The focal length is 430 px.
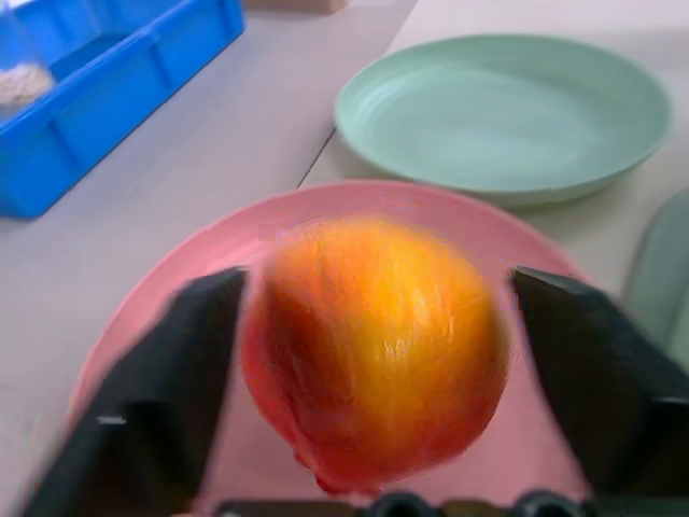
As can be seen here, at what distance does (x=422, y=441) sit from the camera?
0.087 meters

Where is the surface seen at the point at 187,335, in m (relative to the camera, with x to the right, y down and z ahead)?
(-0.027, 0.013, 0.074)

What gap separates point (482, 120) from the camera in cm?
28.5

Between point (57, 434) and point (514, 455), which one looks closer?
point (514, 455)

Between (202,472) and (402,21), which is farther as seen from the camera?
(402,21)

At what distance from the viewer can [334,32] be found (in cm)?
45.7

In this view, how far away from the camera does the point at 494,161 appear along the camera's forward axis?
0.250 m

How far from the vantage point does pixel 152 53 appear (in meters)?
0.360

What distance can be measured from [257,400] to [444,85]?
293mm

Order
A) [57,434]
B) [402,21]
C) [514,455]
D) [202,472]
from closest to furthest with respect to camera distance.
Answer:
[202,472] < [514,455] < [57,434] < [402,21]

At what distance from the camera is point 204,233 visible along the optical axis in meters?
0.210

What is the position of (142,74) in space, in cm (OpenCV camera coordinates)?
(-16.8, -15.4, 35.3)

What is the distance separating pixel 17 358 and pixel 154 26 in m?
0.283

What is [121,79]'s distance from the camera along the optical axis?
333 millimetres

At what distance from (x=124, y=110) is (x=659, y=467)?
390 millimetres

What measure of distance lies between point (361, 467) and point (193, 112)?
0.358 m

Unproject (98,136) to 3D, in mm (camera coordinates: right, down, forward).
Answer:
(-187, -94, 322)

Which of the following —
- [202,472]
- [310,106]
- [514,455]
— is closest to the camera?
[202,472]

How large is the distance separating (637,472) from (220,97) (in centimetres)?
40.2

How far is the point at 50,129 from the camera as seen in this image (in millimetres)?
281

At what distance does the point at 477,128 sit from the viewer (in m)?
0.278

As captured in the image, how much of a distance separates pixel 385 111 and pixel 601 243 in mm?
171

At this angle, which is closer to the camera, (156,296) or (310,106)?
(156,296)
